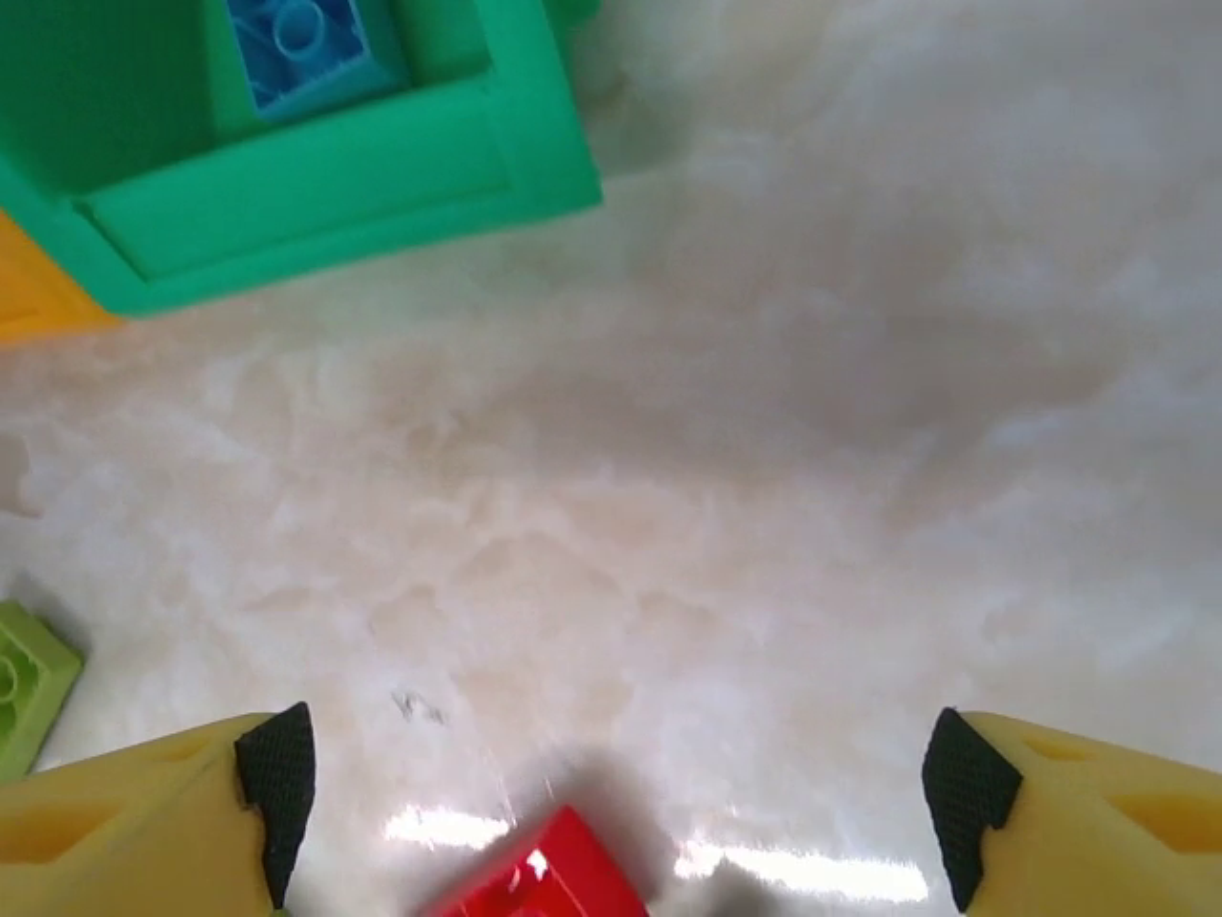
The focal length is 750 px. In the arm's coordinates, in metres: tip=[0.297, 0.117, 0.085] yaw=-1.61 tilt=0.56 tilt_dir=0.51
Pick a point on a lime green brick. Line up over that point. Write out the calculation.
Lime green brick: at (41, 669)
Where the gripper would land: (719, 633)
Gap right in the picture ≈ -0.188 m
Gap up in the picture ≈ -0.018 m
Picture right, in the arm's axes = (cos(yaw), sin(yaw)) = (cos(-1.61), sin(-1.61)) = (-0.039, -0.999)
Picture up, in the arm's axes = (-sin(yaw), cos(yaw)) = (0.999, -0.039)
Move = gap right × picture right + gap up × picture up = -0.188 × (-0.039, -0.999) + (-0.018) × (0.999, -0.039) = (-0.011, 0.189) m
New position = tip + move = (0.297, 0.117) + (-0.011, 0.189) = (0.286, 0.306) m
Distance to move = √((-0.011)² + 0.189²) = 0.189 m
Already lined up (within 0.02 m)? 0.189 ≥ 0.02, so no
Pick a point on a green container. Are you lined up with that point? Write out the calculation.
Green container: at (197, 170)
Where the gripper would land: (719, 633)
Gap right in the picture ≈ -0.096 m
Gap up in the picture ≈ 0.096 m
Picture right, in the arm's axes = (cos(yaw), sin(yaw)) = (cos(-1.61), sin(-1.61)) = (-0.039, -0.999)
Picture up, in the arm's axes = (-sin(yaw), cos(yaw)) = (0.999, -0.039)
Move = gap right × picture right + gap up × picture up = -0.096 × (-0.039, -0.999) + 0.096 × (0.999, -0.039) = (0.100, 0.092) m
New position = tip + move = (0.297, 0.117) + (0.100, 0.092) = (0.397, 0.209) m
Distance to move = √(0.100² + 0.092²) = 0.136 m
Lined up (within 0.02 m)? 0.136 ≥ 0.02, so no
